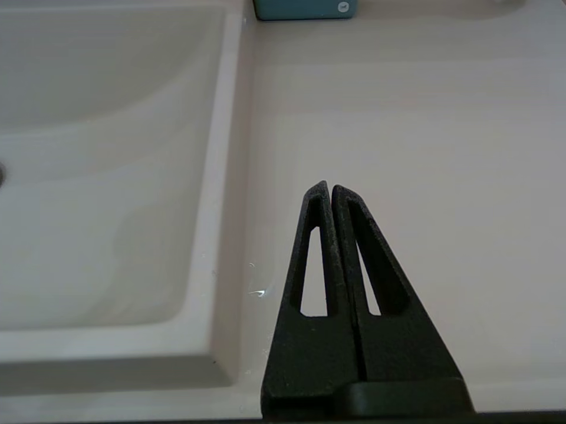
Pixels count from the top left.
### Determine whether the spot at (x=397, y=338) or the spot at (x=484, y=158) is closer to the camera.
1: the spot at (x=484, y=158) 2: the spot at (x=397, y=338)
2: the spot at (x=397, y=338)

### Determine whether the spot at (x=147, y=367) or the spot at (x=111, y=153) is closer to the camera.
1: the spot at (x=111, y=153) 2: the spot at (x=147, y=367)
2: the spot at (x=147, y=367)

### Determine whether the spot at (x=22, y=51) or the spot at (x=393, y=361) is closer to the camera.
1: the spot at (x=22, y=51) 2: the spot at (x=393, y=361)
2: the spot at (x=393, y=361)

